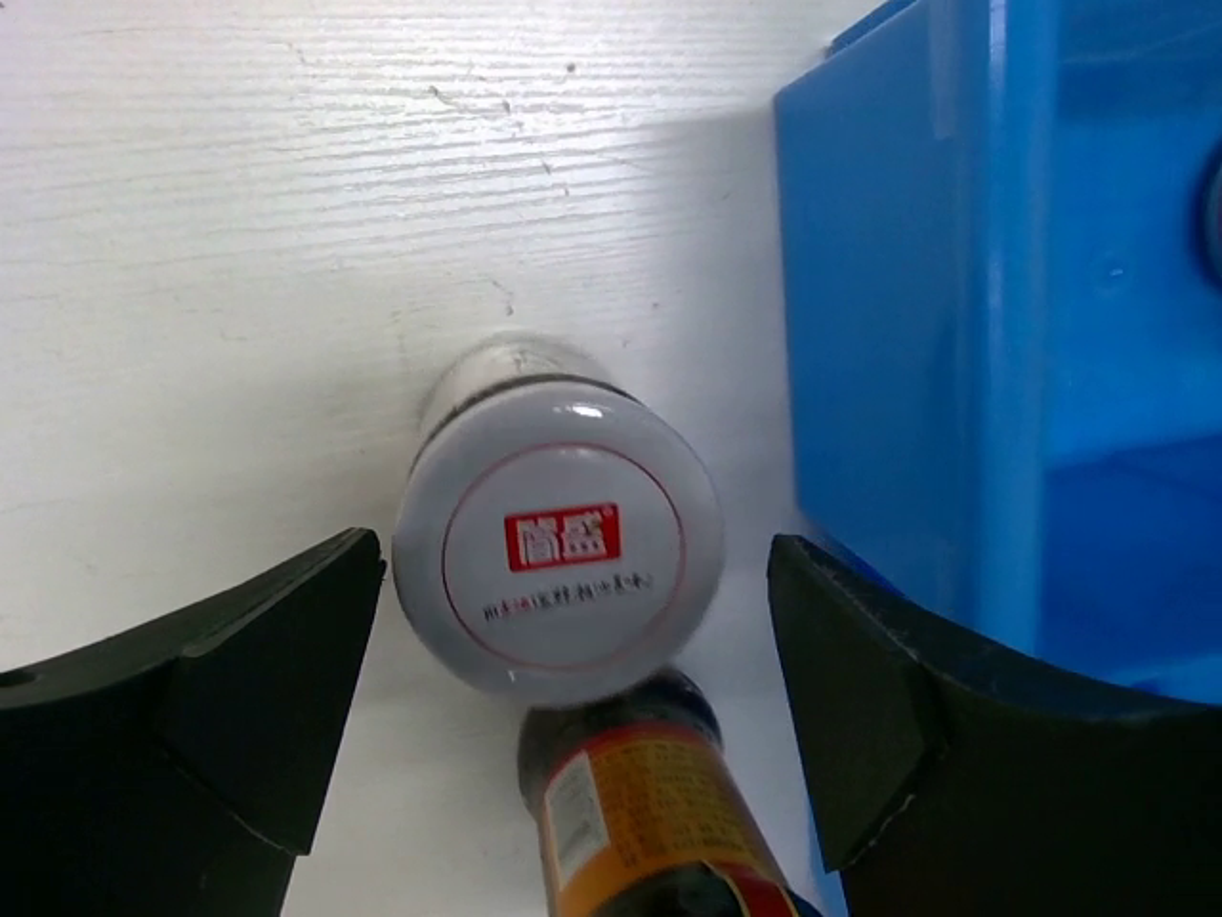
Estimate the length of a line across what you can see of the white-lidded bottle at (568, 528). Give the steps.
Physical size ≈ 6.0 cm
Endpoints: (407, 489), (720, 566)
Apparent size = √((720 − 407)² + (566 − 489)²) = 322 px
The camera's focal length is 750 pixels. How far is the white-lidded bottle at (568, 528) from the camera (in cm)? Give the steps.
Depth = focal length × physical size / apparent size = 750 × 6.0 / 322 = 14.0 cm
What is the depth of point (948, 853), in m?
0.074
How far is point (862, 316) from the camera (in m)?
0.173
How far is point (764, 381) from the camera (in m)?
0.234
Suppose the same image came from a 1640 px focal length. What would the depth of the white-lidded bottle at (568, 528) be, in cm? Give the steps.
Depth = focal length × physical size / apparent size = 1640 × 6.0 / 322 = 30.6 cm
